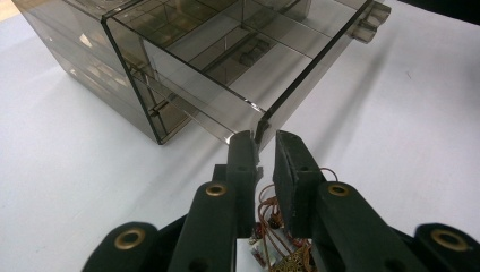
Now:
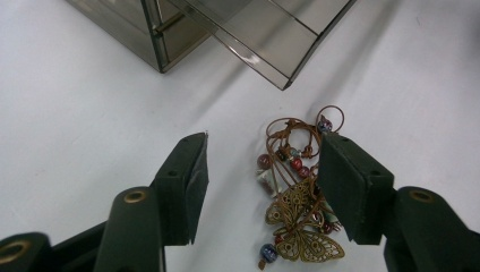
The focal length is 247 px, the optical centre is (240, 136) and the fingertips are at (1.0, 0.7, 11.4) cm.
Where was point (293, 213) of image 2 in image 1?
out of view
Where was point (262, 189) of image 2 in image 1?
[255, 260]
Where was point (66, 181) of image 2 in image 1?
[63, 257]
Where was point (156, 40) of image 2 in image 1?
[152, 118]
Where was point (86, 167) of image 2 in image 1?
[84, 241]
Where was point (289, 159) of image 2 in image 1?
[281, 227]
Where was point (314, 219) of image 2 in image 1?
out of view
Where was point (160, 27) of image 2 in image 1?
[156, 107]
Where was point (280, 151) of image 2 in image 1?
[272, 219]
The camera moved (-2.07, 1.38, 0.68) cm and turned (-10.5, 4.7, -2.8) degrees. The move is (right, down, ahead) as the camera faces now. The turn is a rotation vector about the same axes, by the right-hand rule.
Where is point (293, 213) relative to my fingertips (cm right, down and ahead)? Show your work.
In image 1: out of view, so can't triangulate
Estimated depth ≈ 14.5 cm
Right of the camera = (x − centre x) × depth / focal length = (293 − 240) × 14.5 / 247 = 3.1 cm
Down from the camera = (y − centre y) × depth / focal length = (213 − 136) × 14.5 / 247 = 4.5 cm
Offset = (right, down, depth) − fingertips = (3.1, 4.5, 14.5) − (1.0, 0.7, 11.4) = (2.1, 3.8, 3.1) cm
Would closing now pinch that exact spot? no
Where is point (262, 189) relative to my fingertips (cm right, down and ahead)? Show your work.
In image 1: (255, 260)
Lens distortion: small
Corrected for the turn = (255, 260) rotated by (10.5, -4.7, 2.8) degrees = (230, 208)
Parallax in x = 230 − 262 = -32 px
Pixels from centre = 230 − 240 = -10 px
Depth = (focal length × move right − pixels from centre × move ahead) / parallax = (247 × (-2.07) − (-10) × 0.68) / (-32) = (-511.29 − (-6.8)) / (-32) = -504.49 / (-32) = 15.8 cm
Right of the camera = (x − centre x) × depth / focal length = (262 − 240) × 15.8 / 247 = 1.4 cm
Down from the camera = (y − centre y) × depth / focal length = (189 − 136) × 15.8 / 247 = 3.4 cm
Offset = (right, down, depth) − fingertips = (1.4, 3.4, 15.8) − (1.0, 0.7, 11.4) = (0.4, 2.7, 4.4) cm
Would closing now pinch that exact spot? no
